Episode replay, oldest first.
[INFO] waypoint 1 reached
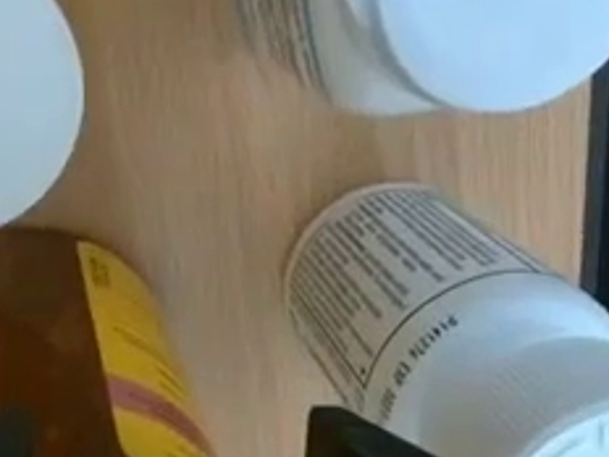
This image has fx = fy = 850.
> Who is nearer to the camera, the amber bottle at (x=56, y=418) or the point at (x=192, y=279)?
The amber bottle at (x=56, y=418)
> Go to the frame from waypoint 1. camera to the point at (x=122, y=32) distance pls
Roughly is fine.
Approximately 19 cm
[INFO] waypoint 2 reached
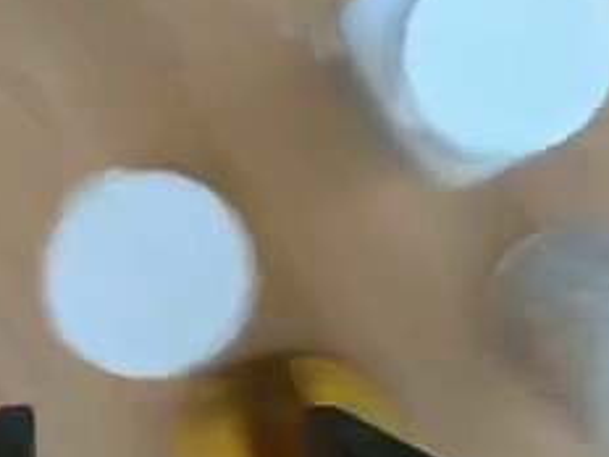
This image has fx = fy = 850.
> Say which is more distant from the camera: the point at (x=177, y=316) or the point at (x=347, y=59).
The point at (x=347, y=59)
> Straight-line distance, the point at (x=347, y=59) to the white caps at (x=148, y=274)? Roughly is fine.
Approximately 10 cm
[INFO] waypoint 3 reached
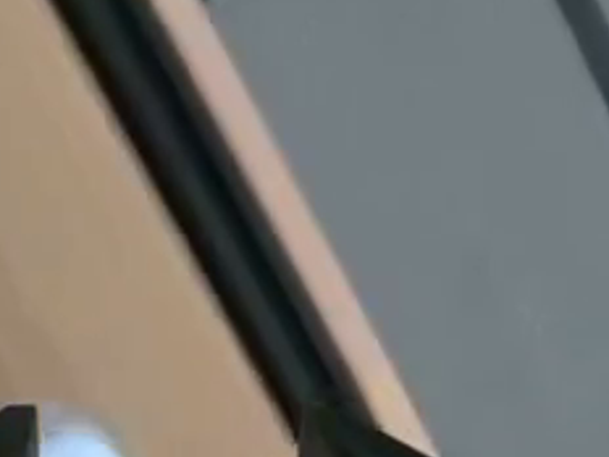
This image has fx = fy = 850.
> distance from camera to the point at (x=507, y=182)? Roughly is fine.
Approximately 132 cm
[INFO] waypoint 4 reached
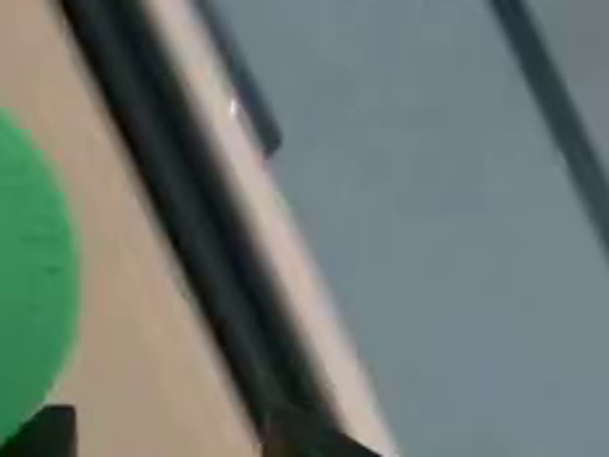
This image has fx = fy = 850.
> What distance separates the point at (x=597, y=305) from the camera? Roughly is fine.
Approximately 140 cm
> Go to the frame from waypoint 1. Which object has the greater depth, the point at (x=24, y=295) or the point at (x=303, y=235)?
The point at (x=303, y=235)
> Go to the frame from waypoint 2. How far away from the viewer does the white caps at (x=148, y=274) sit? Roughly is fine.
Approximately 18 cm
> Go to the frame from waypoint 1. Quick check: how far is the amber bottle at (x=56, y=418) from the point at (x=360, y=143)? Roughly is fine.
Approximately 12 cm
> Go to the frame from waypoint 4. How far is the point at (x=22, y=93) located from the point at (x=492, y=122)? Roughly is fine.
Approximately 125 cm
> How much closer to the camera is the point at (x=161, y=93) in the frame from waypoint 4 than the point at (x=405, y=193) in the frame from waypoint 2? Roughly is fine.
5 cm
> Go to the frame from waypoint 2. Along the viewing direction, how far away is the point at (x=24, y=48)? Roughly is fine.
Approximately 23 cm
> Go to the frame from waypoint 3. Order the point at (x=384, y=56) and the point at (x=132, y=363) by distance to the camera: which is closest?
The point at (x=132, y=363)
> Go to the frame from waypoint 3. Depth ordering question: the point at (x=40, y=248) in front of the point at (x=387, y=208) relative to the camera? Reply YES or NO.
YES
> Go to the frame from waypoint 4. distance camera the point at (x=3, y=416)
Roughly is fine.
Approximately 8 cm
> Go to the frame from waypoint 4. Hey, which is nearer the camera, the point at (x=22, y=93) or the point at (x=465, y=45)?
The point at (x=22, y=93)
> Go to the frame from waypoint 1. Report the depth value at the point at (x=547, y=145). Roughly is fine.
Approximately 23 cm
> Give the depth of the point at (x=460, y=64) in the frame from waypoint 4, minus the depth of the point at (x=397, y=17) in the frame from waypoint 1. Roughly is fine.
126 cm
